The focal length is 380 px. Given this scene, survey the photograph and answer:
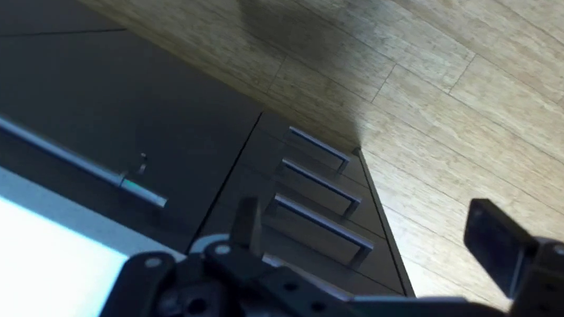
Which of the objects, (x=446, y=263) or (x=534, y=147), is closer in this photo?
(x=534, y=147)

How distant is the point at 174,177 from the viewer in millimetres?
523

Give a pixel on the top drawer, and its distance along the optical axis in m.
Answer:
[312,264], 0.513 m

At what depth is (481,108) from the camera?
3.967 ft

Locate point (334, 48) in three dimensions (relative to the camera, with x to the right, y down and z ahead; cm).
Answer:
(16.0, -33.3, 117.5)

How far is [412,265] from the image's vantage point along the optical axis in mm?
1421

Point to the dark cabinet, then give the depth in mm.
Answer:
(181, 118), 716 mm

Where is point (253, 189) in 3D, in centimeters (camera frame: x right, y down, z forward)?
(-4.6, 5.0, 62.3)

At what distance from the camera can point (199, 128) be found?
0.720 metres

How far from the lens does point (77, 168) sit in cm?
41.8

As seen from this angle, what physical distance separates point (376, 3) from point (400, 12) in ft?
0.243

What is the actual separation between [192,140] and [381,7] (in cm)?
76.6

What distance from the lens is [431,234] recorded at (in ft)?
4.502

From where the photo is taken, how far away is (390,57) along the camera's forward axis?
117.4 cm

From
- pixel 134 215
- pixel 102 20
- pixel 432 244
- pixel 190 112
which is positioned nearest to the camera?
pixel 134 215

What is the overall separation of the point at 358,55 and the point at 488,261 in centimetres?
110.7

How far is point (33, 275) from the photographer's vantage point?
34.6 cm
